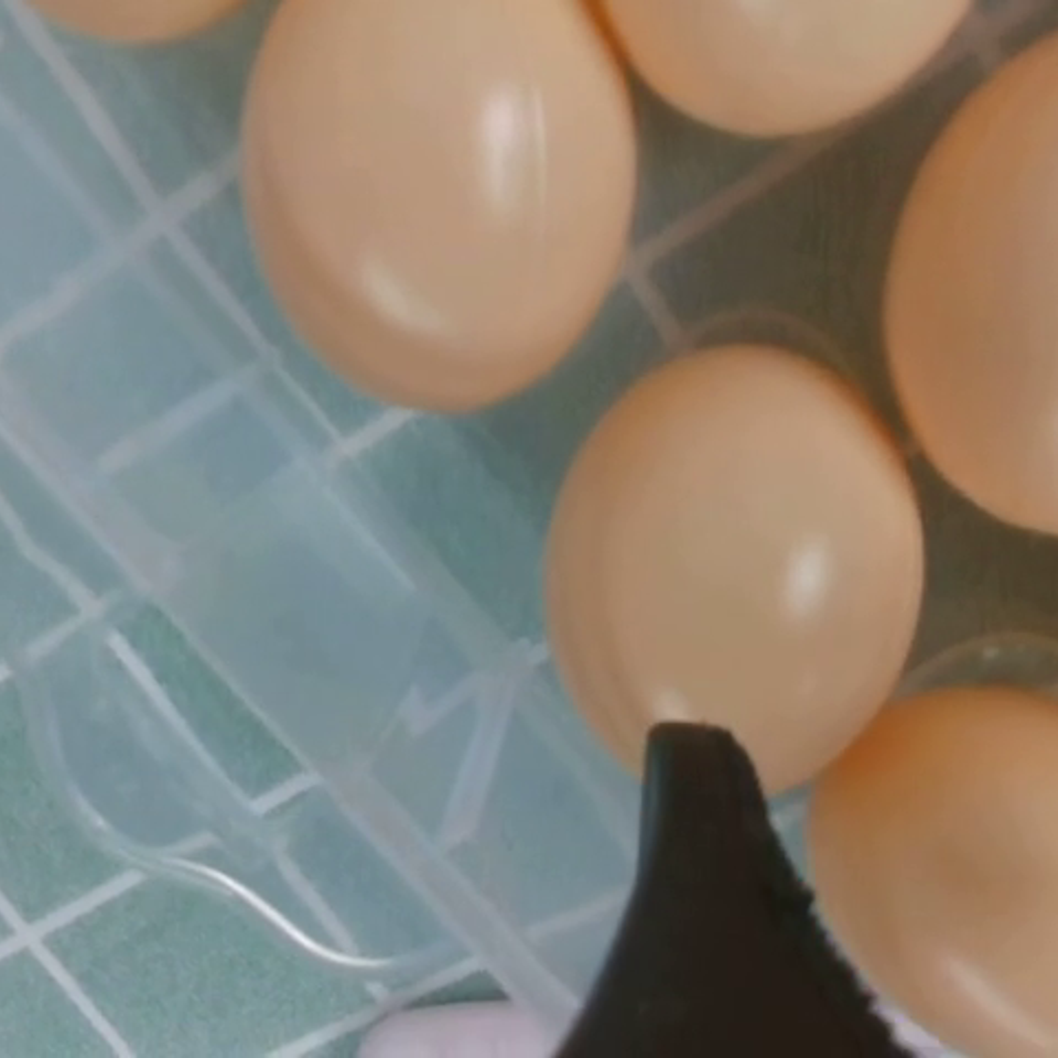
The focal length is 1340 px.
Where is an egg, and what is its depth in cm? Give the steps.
Pixel: (735, 563)
Edges: (553, 529), (919, 598)
Size in pixels = √((919 - 553)² + (598 - 529)²) = 372 px
Physical size ≈ 4.0 cm
Distance = focal length · physical size / size in pixels = 1340 · 4.0 / 372 = 14.4 cm
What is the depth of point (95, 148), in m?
0.173
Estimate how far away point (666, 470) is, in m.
0.141
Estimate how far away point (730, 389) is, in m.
0.143
